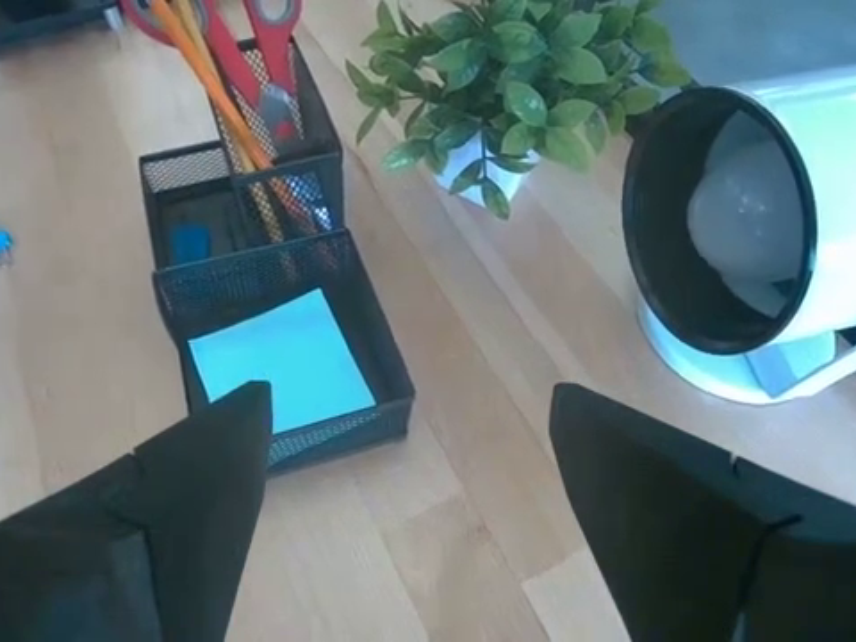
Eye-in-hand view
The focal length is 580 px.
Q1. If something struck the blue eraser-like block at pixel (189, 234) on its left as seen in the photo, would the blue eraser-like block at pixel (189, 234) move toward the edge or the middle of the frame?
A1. the middle

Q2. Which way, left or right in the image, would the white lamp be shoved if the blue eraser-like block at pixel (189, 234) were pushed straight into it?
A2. right

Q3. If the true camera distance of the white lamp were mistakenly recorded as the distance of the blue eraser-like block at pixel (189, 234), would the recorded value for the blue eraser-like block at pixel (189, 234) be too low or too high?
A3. too low

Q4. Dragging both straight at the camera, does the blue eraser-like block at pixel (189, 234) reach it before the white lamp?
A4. no

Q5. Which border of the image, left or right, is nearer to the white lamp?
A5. right

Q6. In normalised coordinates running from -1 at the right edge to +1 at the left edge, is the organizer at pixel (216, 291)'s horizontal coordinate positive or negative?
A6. positive

